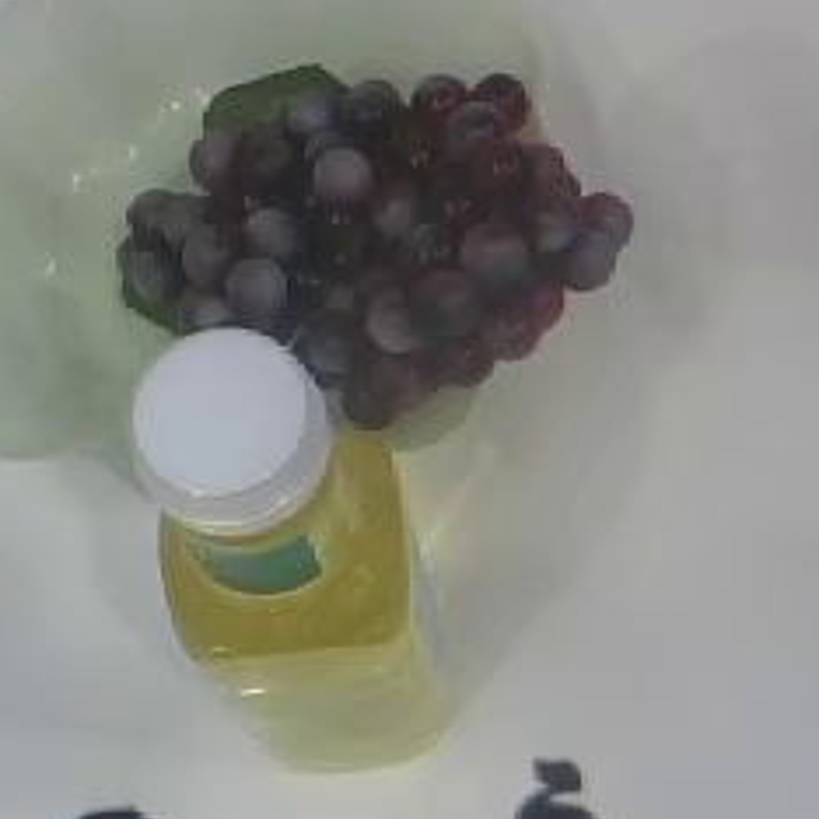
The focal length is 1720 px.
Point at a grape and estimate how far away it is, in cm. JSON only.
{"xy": [341, 173], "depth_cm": 51.4}
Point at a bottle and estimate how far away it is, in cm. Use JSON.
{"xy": [285, 540], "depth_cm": 37.5}
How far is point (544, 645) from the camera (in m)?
0.531
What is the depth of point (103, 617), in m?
0.560
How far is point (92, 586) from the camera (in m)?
0.565
